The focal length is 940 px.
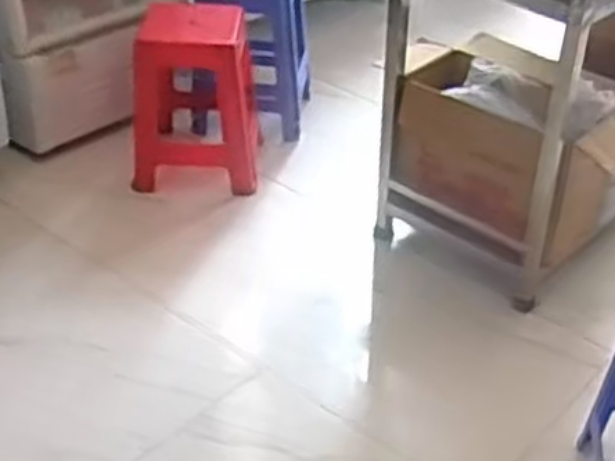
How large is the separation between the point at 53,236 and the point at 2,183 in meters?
0.270

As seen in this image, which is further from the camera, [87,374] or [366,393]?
[366,393]

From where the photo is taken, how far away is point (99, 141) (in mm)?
2608

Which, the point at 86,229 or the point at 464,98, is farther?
the point at 86,229

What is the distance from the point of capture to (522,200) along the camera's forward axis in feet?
6.840

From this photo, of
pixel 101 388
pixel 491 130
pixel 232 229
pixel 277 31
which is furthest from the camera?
pixel 277 31

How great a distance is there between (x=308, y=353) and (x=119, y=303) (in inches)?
20.32

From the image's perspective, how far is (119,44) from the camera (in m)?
2.608

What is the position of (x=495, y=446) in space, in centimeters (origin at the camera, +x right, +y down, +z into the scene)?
(39.9, 46.1, 195.9)

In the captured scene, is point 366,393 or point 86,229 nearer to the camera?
point 366,393

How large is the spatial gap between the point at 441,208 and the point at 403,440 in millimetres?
556

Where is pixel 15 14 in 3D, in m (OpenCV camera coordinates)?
(-0.715, -0.533, 2.454)

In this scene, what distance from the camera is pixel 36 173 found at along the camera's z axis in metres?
2.634

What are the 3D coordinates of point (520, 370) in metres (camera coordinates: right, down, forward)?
(0.469, 0.309, 2.032)

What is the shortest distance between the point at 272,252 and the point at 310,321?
0.685ft

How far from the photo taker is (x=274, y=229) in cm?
248.9

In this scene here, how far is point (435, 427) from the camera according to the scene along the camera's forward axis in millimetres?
2074

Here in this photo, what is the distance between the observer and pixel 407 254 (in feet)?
7.781

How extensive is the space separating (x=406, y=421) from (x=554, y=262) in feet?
1.648

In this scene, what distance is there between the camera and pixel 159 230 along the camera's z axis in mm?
2489

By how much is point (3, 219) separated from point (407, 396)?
1100mm

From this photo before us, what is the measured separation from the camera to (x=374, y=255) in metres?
2.410

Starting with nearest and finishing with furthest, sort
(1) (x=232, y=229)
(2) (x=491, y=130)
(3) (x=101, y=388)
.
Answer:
(3) (x=101, y=388) < (2) (x=491, y=130) < (1) (x=232, y=229)
